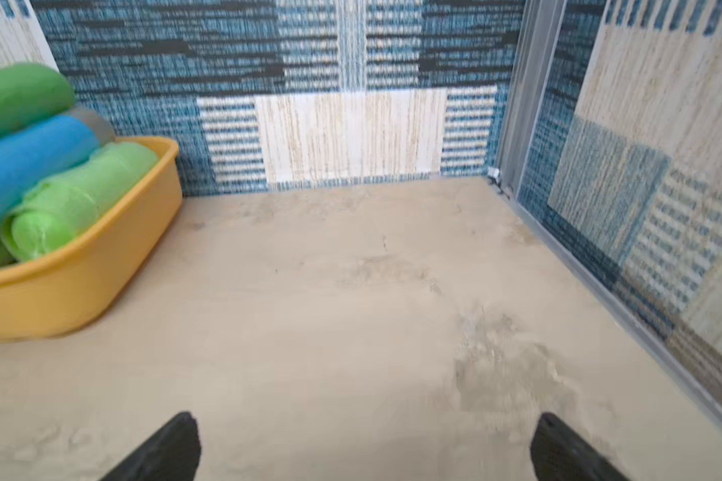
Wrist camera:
The box seen at column 42, row 305 appears at a camera distance of 23 cm.
In this image, the box seen at column 42, row 305 sits on the gripper's left.
